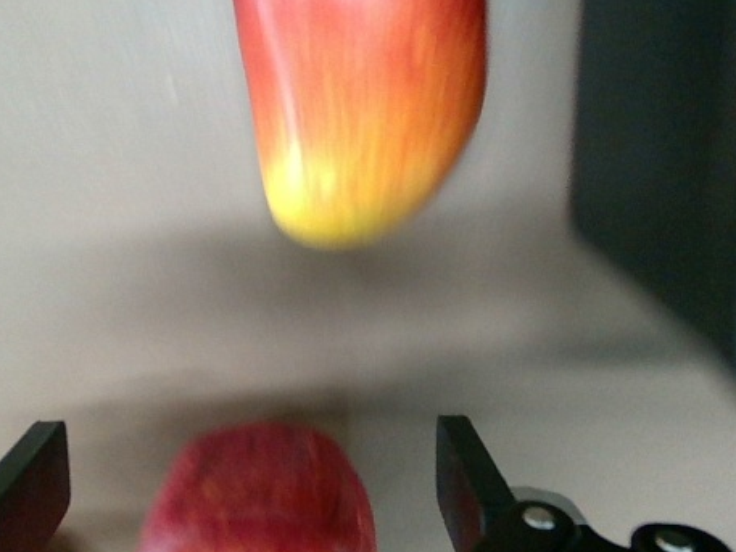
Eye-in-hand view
Q: Can you tell me the distance from the gripper's fingers to the small red apple at (255, 519)?
A: around 2.1 cm
